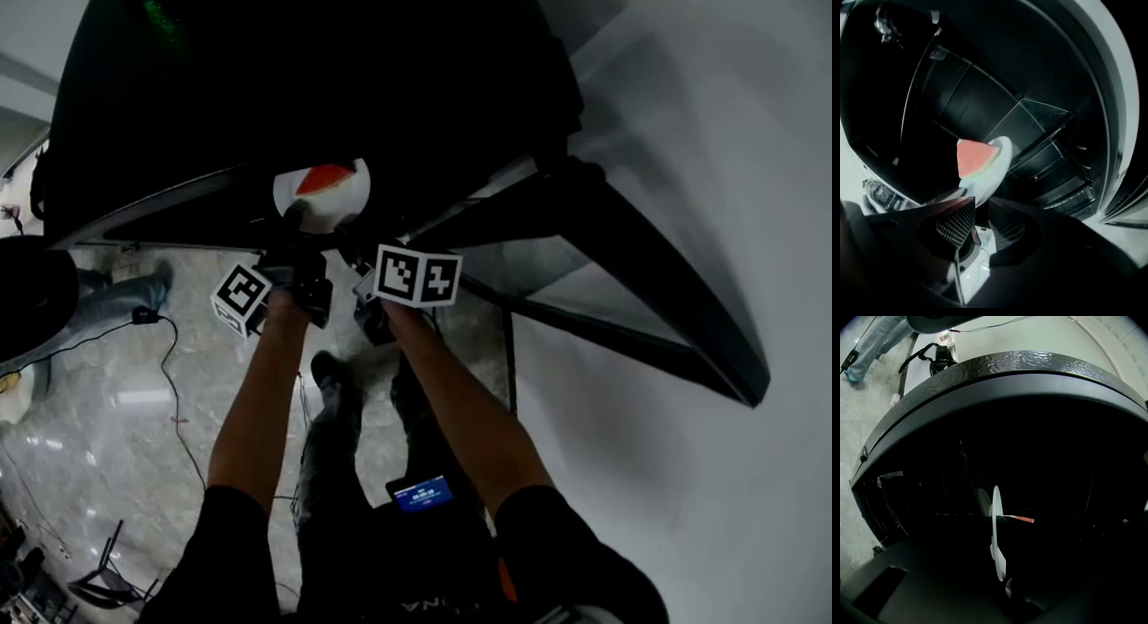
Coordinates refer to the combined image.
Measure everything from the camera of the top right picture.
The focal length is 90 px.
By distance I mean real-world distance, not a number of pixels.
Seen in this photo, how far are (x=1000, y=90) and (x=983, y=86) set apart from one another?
0.055 metres

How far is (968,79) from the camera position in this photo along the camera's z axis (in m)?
0.238

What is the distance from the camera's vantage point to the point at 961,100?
283 mm

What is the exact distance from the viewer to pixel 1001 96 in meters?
0.275

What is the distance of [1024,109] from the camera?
29.4 centimetres

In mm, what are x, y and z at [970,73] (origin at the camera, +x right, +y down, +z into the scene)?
(-67, -256, 225)

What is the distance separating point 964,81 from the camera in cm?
24.0

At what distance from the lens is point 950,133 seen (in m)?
0.371

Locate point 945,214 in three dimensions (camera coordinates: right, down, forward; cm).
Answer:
(-3.5, 4.6, 5.4)

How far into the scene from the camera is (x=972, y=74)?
0.227 m

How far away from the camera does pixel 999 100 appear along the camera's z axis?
0.283m

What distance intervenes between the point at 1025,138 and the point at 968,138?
24.6 cm
